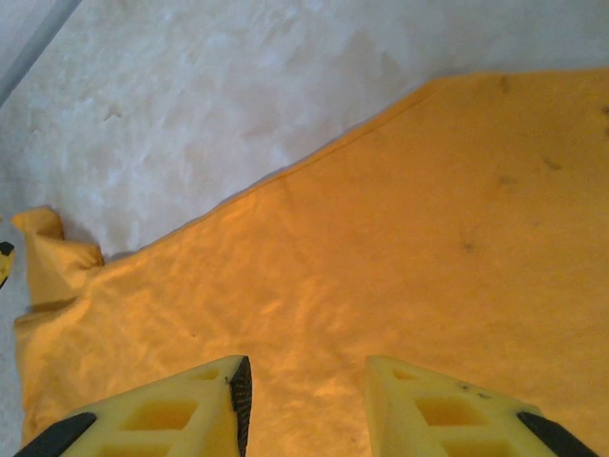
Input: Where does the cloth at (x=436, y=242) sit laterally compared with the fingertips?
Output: It's 58 mm right.
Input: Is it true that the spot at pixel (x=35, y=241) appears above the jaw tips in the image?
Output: Yes.
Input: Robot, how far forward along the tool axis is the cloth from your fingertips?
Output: The cloth is 78 mm ahead.
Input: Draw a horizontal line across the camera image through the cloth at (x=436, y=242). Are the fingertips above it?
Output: No.
